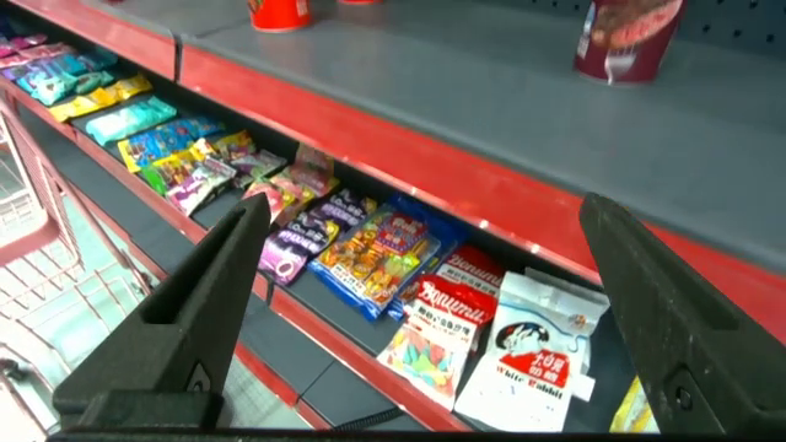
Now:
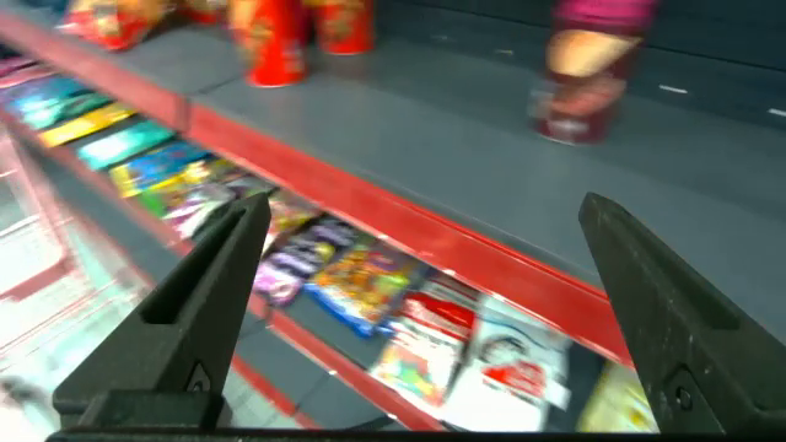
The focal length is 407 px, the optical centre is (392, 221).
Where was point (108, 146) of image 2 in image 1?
[112, 122]
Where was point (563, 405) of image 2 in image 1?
[585, 396]
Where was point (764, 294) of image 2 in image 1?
out of view
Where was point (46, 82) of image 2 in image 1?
[48, 62]
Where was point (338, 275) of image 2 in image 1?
[344, 254]
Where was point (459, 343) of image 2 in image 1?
[475, 328]
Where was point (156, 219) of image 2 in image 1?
[159, 195]
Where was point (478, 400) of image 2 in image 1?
[494, 390]
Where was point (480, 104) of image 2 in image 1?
[510, 50]
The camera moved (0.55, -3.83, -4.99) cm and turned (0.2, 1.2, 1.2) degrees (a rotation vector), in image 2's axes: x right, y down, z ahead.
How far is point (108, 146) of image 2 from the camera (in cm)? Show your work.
Match in image 1: (112, 122)
Lens distortion: small
Corrected for the turn = (112, 122) rotated by (-0.2, -1.2, -1.2) degrees = (97, 128)
Parallax in y = 128 - 146 = -18 px
Pixels from centre = 128 - 221 = -93 px
Depth = (focal length × move down - pixels from centre × move ahead) / parallax = (407 × (-3.83) - (-93) × (-4.99)) / (-18) = (-1558.81 - 464.07) / (-18) = -2022.88 / (-18) = 112.4 cm
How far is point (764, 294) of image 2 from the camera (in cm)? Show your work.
Match in image 1: out of view, so can't triangulate
Estimated depth ≈ 25.1 cm
